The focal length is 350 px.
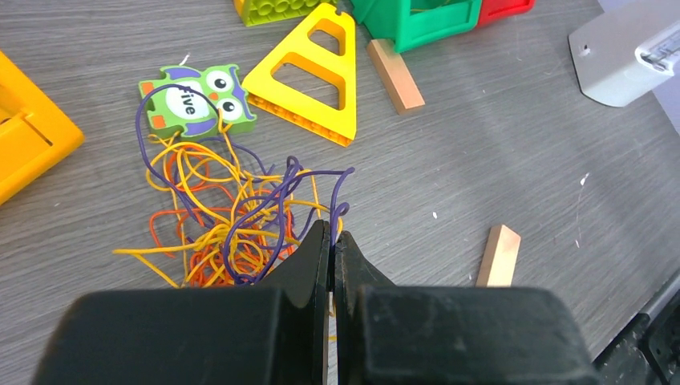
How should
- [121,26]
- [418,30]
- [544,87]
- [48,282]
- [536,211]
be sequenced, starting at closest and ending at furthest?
1. [48,282]
2. [121,26]
3. [418,30]
4. [536,211]
5. [544,87]

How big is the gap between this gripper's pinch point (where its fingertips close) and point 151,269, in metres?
0.133

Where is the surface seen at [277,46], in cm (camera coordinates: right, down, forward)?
(-5.0, -11.8, 27.9)

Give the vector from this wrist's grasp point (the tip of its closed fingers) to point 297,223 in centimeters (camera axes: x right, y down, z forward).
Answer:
(-2.8, 0.4, 10.8)

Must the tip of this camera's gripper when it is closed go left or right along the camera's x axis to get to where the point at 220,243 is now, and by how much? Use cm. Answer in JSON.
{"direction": "left", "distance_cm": 7.3}

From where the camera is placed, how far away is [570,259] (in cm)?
35.9

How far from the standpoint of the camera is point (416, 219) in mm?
300

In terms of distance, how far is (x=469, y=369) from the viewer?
30 millimetres

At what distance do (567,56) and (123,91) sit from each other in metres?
0.541

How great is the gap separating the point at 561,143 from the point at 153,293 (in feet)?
1.581

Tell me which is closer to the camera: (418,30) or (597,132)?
(418,30)

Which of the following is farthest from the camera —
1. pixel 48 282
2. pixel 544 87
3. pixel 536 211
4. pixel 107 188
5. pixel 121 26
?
pixel 544 87

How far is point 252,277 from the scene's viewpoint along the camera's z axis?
211 mm

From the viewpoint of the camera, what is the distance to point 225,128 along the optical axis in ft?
0.796

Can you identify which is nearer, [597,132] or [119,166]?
[119,166]

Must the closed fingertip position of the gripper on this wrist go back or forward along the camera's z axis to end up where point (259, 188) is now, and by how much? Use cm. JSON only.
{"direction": "forward", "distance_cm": 10.3}

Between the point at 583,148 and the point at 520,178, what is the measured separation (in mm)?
133

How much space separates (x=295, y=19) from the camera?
12.34 inches

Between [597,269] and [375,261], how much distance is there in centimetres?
27.1

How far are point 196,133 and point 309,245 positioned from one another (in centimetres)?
15.5

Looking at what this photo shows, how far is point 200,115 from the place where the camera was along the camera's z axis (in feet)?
0.769

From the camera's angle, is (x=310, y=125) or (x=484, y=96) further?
(x=484, y=96)

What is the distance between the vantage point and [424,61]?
0.363 m

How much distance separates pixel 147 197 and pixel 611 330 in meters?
0.445

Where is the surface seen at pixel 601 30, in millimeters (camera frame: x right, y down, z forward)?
(348, -217, 455)

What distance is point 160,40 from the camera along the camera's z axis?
0.259m

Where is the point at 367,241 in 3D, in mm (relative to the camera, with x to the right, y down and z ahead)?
(22, 38, 275)
